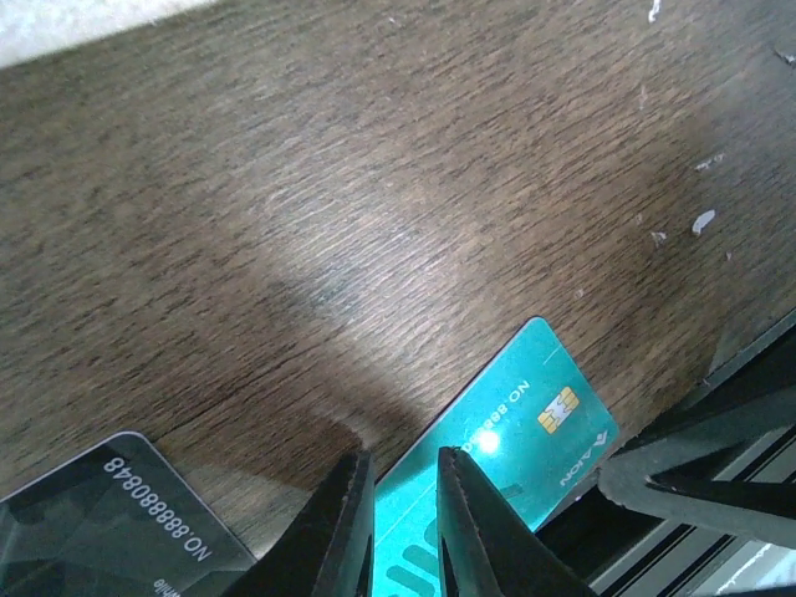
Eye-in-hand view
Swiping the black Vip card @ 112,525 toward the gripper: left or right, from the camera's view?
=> right
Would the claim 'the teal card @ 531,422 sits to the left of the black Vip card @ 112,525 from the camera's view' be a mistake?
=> yes
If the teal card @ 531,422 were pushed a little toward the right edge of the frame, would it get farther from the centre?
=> yes
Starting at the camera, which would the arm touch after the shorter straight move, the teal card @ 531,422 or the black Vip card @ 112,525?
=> the black Vip card
